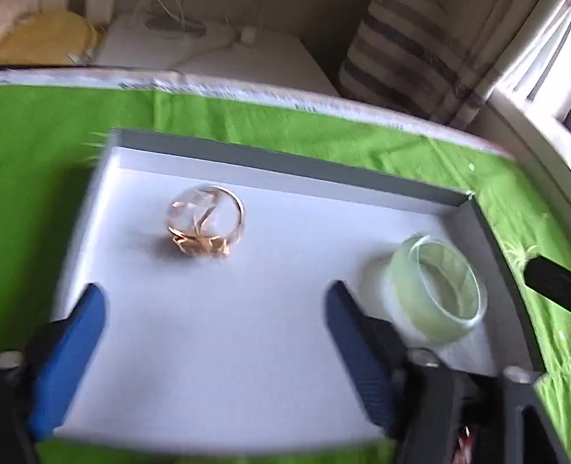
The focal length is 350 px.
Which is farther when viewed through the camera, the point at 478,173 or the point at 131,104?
the point at 478,173

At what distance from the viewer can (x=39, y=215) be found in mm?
164

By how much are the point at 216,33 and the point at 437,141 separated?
24.48 inches

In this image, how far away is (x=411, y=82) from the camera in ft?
2.317

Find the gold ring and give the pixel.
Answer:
(207, 222)

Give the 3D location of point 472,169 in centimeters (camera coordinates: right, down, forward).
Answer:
(23.7, -7.0, 39.3)

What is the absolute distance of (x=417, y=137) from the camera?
38.3 centimetres

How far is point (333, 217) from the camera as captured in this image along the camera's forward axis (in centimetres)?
24.1

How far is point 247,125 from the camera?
0.281 meters

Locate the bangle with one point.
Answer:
[442, 288]

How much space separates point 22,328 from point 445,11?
83.9 centimetres

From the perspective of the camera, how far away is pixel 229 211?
0.697 ft

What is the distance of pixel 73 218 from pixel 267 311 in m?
0.119

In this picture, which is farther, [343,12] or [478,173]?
[343,12]

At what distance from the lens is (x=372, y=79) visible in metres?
0.716

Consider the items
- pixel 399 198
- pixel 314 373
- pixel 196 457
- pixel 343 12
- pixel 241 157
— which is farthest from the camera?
pixel 343 12

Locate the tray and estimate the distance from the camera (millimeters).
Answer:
(499, 257), 246 millimeters

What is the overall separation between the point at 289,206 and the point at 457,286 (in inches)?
5.53

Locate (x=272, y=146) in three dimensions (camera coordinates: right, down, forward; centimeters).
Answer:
(-1.0, -6.7, 27.4)

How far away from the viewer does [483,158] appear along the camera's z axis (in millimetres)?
429
